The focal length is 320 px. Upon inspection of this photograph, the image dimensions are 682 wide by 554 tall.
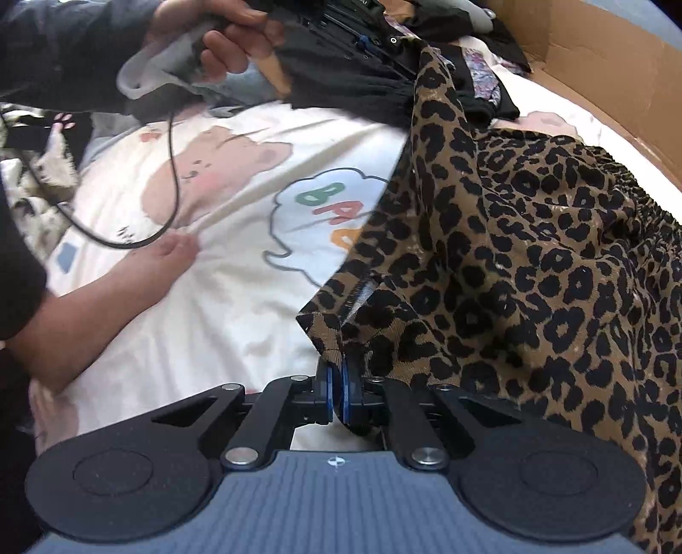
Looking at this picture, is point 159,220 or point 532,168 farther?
point 159,220

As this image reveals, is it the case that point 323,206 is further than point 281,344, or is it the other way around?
point 323,206

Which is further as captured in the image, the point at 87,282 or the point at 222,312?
the point at 87,282

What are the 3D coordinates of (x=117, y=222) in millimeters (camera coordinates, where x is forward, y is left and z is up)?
(378, 328, 99)

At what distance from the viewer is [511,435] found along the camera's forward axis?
0.058m

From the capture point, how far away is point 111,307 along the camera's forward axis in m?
0.269

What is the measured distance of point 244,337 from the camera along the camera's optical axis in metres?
0.242

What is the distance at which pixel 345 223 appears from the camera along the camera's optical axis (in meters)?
0.282

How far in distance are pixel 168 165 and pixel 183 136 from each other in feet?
0.297

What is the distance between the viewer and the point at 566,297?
173mm

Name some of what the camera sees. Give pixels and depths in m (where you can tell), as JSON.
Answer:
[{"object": "bare forearm", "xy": [107, 293], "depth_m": 0.269}, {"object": "black cable", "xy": [177, 193]}, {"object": "cartoon-print sheet", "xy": [238, 179], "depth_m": 0.352}]

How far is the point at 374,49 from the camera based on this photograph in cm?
19.5

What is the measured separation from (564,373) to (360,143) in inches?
12.27

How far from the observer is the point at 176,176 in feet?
1.299

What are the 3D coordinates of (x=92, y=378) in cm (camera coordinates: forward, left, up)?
(25.1, 26.2, -9.4)

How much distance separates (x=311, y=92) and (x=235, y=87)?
0.160m

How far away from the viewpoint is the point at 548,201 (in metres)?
0.244

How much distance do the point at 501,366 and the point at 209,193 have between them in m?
0.354
